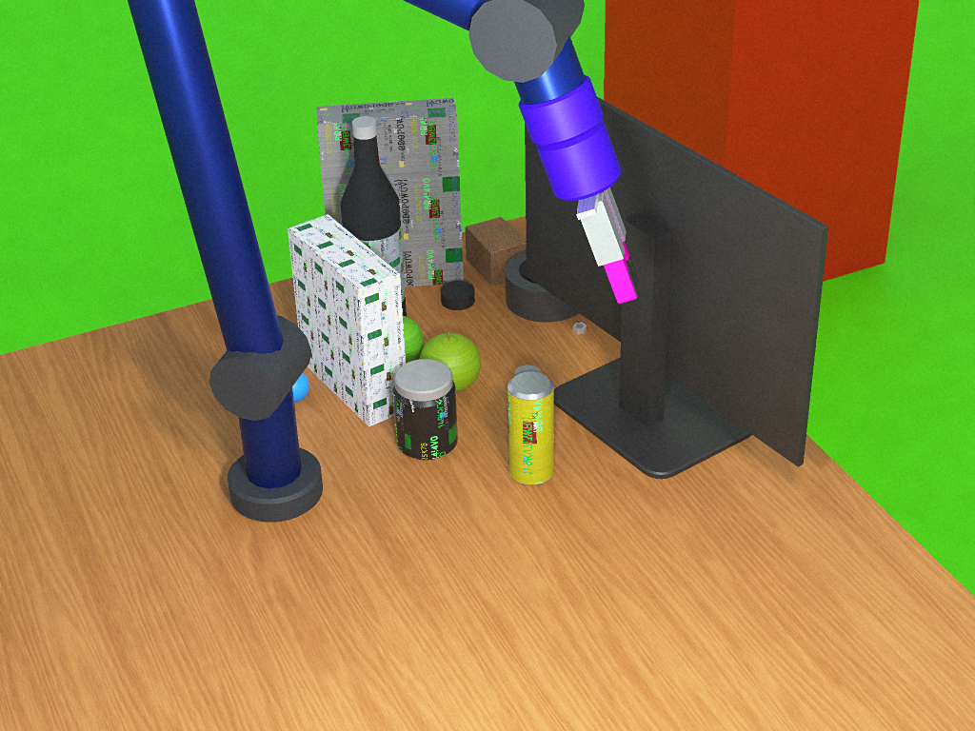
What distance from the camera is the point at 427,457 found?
206.3cm

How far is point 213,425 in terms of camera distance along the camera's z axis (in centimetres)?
213.9

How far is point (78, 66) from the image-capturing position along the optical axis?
15.580ft

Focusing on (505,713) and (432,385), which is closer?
(505,713)

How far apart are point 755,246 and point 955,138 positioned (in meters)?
2.641

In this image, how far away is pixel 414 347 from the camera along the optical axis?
7.213ft

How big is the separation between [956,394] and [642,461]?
5.160 feet

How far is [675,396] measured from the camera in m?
2.149

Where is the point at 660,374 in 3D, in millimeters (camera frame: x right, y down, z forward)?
(208, 11, 2063)

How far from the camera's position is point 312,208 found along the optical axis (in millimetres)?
4083

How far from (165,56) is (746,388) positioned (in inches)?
29.22

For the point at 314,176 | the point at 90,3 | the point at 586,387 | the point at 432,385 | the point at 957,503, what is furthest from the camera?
the point at 90,3

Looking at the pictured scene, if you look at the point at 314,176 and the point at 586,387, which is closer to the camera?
the point at 586,387

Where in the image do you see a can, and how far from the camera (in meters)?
(530, 427), 1.974 meters

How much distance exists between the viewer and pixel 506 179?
4.176 meters

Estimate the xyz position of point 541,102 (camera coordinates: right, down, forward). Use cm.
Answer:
(5.0, -24.4, 158.7)

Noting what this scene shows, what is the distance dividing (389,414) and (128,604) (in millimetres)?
426

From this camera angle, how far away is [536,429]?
6.483 feet

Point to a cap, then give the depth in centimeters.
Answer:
[457, 295], 233.2 centimeters
